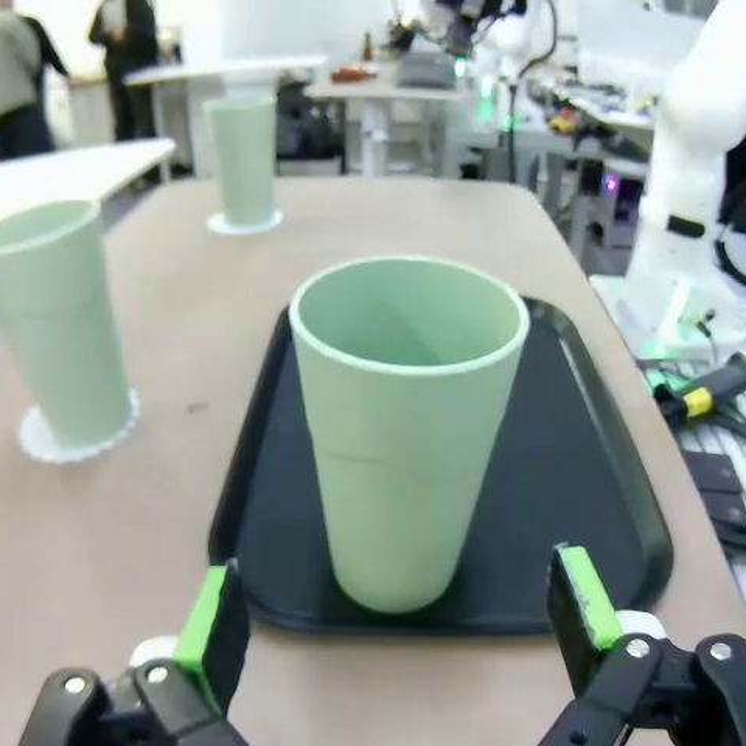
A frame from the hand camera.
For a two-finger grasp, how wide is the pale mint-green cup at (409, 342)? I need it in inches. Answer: 2.8in
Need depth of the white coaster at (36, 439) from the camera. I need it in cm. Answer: 37.7cm
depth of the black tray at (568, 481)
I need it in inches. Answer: 13.5in
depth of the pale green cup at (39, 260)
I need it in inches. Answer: 10.8in
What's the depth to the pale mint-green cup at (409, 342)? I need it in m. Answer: 0.251m
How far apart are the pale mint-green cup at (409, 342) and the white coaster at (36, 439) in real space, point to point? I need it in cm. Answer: 29.8cm
